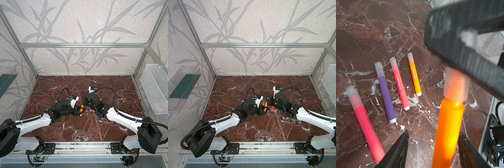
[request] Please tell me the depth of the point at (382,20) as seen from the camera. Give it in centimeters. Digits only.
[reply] 32.5
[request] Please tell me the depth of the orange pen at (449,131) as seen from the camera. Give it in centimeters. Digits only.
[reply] 5.9
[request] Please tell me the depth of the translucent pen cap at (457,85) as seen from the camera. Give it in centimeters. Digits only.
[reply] 5.0
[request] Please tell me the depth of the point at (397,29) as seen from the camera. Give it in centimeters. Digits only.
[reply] 34.2
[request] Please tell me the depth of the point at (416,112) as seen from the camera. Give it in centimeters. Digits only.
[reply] 24.8
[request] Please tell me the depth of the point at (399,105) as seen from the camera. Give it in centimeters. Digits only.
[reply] 23.5
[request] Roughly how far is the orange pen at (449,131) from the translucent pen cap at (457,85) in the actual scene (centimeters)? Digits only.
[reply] 2.9
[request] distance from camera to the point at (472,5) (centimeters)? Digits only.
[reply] 3.5
